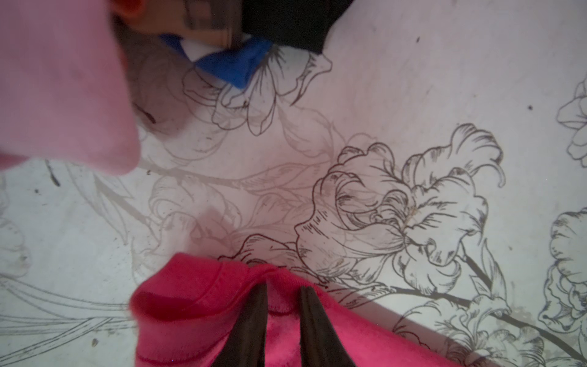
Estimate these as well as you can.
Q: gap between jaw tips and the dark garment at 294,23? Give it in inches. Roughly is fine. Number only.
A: 4
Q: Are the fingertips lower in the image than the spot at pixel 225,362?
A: no
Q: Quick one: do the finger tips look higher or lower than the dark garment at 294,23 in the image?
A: lower
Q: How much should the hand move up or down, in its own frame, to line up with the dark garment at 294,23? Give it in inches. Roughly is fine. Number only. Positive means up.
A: 4
